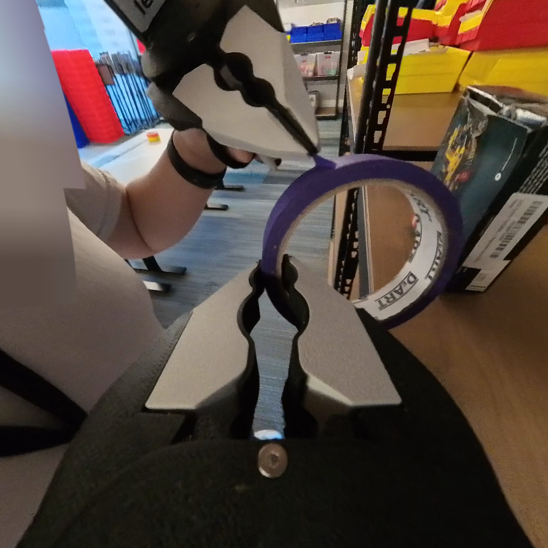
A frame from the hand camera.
[request] Guess how far the spot at pixel (228, 189) is from the lens. Report lengths in m. Answer in JSON.
[reply] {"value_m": 3.15}
[request] Find which of the spot at pixel (250, 223) and the spot at pixel (531, 63) lies farther from the camera. Answer in JSON.
[reply] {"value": "spot at pixel (250, 223)"}
[request] Work out how far the spot at pixel (126, 350) is from the camera's viewpoint. Report lengths in m. Answer in JSON.
[reply] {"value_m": 0.23}
[request] How much distance separates the camera from the spot at pixel (126, 168)? Report lengths in m. Answer in JSON.
[reply] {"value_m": 1.77}
[request] How far away does the spot at pixel (270, 346) sit from the point where this was shot? Report lengths in m. Answer in JSON.
[reply] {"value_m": 1.54}
[request] How far does the spot at pixel (376, 318) lie from the point of view of this shot? Report lengths in m. Answer in JSON.
[reply] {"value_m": 0.16}
[request] If I drew a straight line from the spot at pixel (376, 318) to the spot at pixel (126, 350), how long would it be? Report lengths in m. Answer in JSON.
[reply] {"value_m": 0.21}
